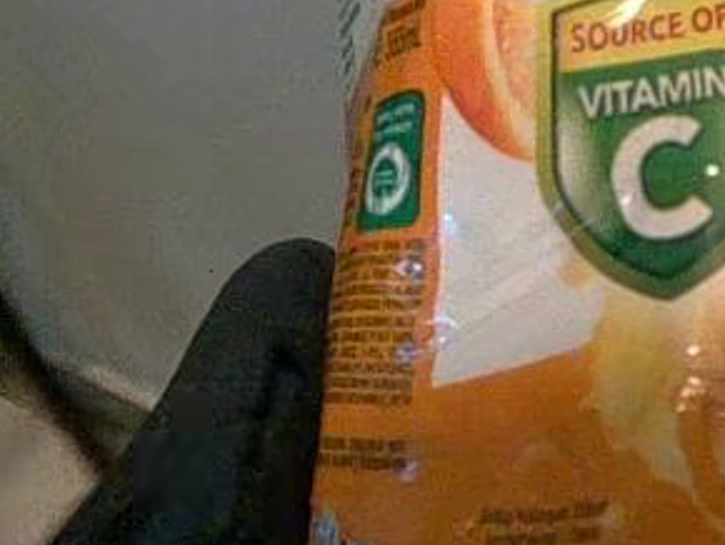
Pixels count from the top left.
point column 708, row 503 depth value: 6.0 centimetres
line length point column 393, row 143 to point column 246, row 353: 1.9 centimetres
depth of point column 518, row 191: 6.7 centimetres
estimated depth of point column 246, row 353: 7.6 centimetres
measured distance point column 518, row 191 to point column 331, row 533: 2.6 centimetres
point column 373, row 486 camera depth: 6.7 centimetres
